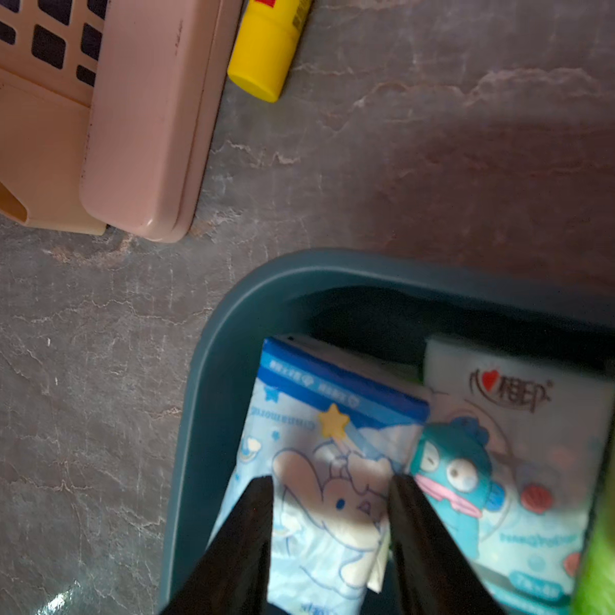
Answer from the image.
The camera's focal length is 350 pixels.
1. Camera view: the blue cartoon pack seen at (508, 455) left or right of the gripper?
right
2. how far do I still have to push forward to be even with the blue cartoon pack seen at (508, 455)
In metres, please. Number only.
0.010
